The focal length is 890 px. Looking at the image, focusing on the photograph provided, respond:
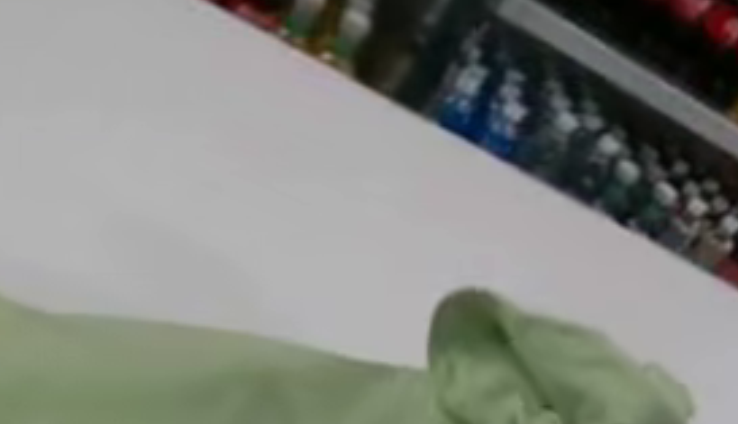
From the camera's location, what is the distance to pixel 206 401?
299 millimetres

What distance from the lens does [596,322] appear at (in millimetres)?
486

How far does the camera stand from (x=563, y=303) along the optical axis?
48.5 cm

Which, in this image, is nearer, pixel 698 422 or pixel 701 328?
pixel 698 422

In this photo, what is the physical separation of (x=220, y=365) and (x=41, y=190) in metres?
0.101

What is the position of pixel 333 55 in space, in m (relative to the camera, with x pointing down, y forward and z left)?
(-0.222, 1.307, 0.043)

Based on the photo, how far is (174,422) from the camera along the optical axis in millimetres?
289

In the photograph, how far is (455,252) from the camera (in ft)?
1.536

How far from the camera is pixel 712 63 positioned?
1323 millimetres

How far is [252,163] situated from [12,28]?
0.380ft

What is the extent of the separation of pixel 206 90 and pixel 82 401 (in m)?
0.214

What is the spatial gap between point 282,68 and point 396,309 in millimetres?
177

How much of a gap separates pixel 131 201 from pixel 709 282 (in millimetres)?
413

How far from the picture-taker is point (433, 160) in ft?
1.742

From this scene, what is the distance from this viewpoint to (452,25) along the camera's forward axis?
1177mm

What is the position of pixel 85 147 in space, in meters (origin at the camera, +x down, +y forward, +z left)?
(-0.026, 0.386, 0.112)

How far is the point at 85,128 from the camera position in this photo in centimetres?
39.5

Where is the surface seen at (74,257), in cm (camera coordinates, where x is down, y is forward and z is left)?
(1.7, 33.7, 10.2)

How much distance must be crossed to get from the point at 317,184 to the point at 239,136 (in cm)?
4.3
